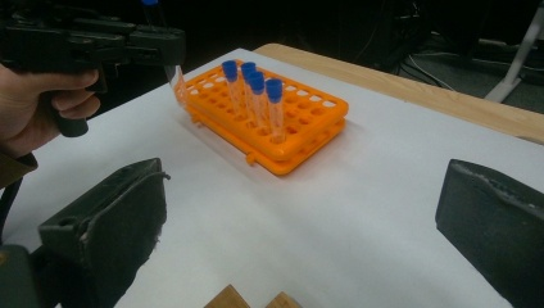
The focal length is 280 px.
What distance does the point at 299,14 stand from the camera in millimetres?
1576

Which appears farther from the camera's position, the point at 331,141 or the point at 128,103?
the point at 128,103

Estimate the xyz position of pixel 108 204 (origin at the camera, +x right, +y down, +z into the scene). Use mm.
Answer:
(-37, 12, 63)

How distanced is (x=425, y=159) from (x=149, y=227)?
0.32m

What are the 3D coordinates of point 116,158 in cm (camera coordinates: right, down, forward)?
(-22.3, 0.7, 39.9)

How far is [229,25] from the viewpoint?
1.28 m

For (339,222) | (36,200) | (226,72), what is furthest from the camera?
(36,200)

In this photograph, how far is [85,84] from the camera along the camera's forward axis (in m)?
0.23

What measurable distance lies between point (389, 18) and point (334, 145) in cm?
138.0

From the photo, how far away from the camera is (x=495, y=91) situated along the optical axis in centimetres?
136.1

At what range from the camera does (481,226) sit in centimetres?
7.2

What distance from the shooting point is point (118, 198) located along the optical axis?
66 mm

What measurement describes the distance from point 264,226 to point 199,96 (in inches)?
8.77

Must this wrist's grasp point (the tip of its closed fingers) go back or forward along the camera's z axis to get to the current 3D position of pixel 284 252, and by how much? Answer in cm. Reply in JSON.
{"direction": "forward", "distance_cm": 14.7}

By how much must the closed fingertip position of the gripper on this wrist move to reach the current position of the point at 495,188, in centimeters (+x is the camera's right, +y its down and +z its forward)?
(4.7, 0.2, -4.4)

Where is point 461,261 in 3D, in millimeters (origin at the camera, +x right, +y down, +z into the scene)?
(159, 90, 232)

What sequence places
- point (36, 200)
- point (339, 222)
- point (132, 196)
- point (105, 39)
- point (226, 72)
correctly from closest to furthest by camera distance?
point (132, 196) < point (105, 39) < point (339, 222) < point (226, 72) < point (36, 200)

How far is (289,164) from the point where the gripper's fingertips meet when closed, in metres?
0.20

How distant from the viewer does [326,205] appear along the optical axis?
292mm

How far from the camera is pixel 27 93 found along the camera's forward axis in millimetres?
217

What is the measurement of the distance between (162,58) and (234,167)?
0.538 ft

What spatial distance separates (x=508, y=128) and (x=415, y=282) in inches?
10.96

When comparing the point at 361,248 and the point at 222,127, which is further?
the point at 222,127

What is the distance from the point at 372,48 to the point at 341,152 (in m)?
1.40

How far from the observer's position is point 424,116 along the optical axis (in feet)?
1.23

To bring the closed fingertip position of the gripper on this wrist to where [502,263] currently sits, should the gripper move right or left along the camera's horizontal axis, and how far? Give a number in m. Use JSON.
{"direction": "right", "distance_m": 0.047}

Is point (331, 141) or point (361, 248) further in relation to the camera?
point (331, 141)
